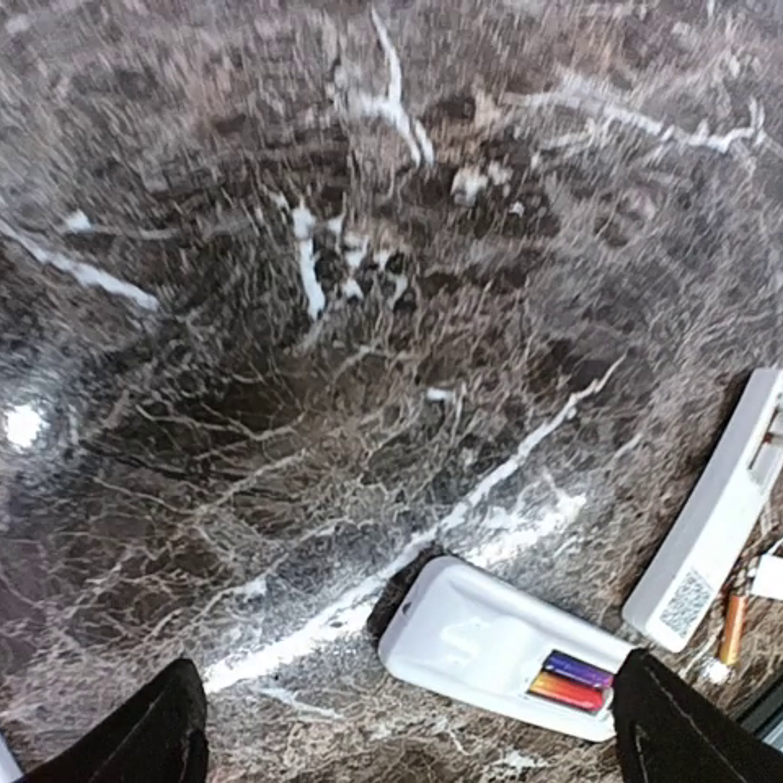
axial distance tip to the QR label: 4.0 in
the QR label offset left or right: right: 5.2 in
